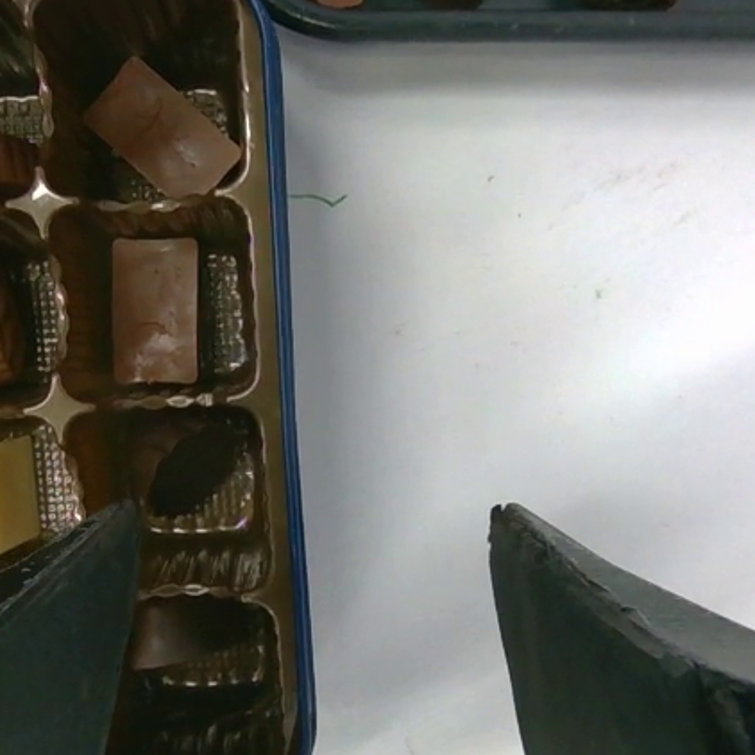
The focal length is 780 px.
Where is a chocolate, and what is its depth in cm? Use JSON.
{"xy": [142, 117], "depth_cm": 17.8}
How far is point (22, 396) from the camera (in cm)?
19.7
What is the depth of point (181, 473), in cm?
19.1
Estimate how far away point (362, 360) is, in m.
0.215
